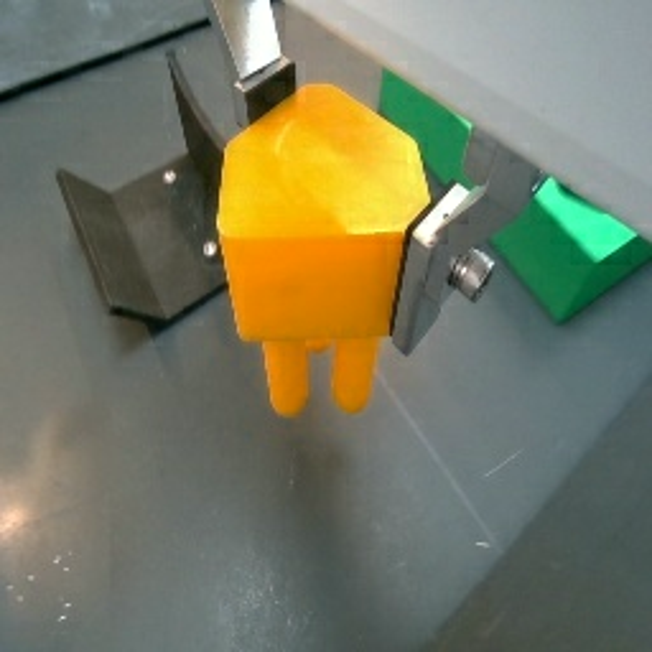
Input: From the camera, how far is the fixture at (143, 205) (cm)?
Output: Around 31.8 centimeters.
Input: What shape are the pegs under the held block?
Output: They are cylinders with rounded ends.
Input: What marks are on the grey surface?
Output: Light scratches and small white specks
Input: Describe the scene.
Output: A gripper with metal fingers is holding an orange-yellow block with rounded pegs over a grey surface. A dark angled bracket sits to the left, and green pieces with sloped sides are at the upper right, partly hidden by a pale grey panel.
